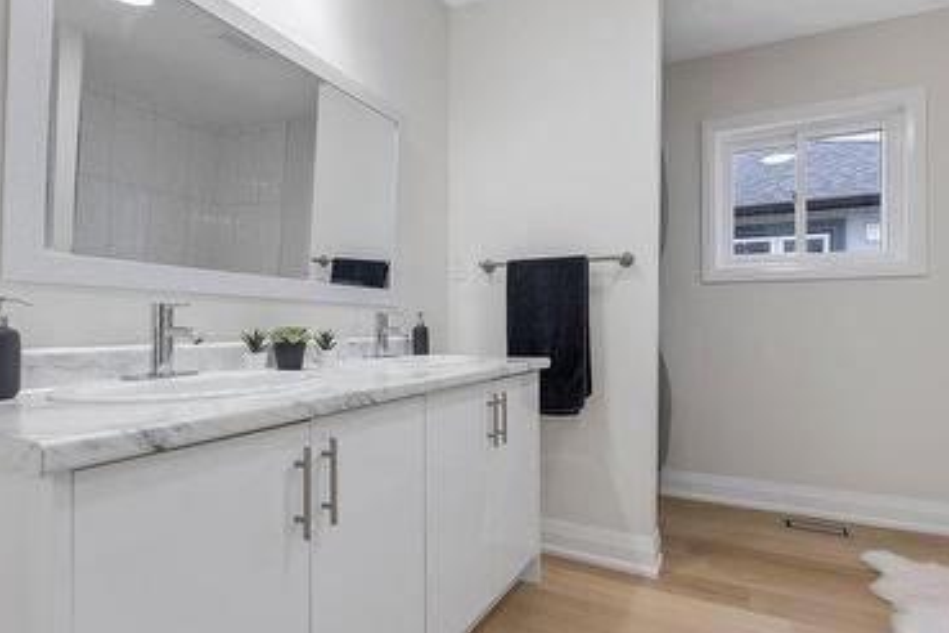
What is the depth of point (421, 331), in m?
2.027
